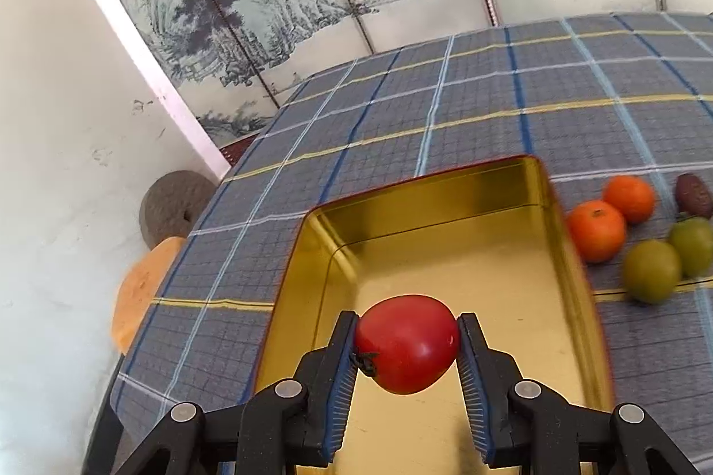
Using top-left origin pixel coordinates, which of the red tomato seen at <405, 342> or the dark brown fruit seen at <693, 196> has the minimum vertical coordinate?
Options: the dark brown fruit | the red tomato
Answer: the dark brown fruit
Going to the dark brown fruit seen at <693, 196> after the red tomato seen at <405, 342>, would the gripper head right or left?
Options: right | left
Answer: right
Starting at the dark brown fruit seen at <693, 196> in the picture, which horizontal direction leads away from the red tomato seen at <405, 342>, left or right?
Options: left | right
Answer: right
